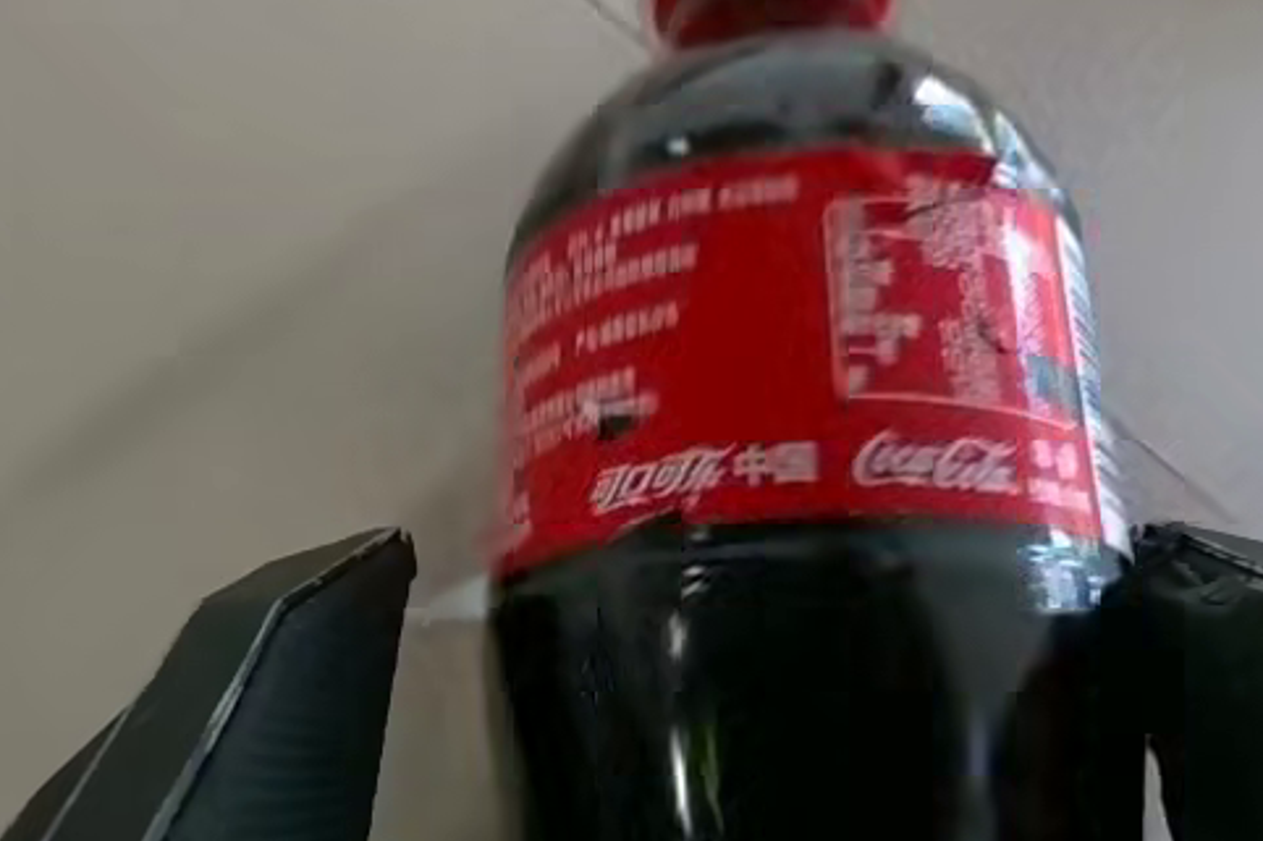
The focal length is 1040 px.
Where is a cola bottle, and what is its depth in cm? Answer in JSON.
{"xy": [818, 535], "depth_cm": 7.5}
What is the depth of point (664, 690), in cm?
7.5
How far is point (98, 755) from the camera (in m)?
0.063
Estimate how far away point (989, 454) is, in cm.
8.0
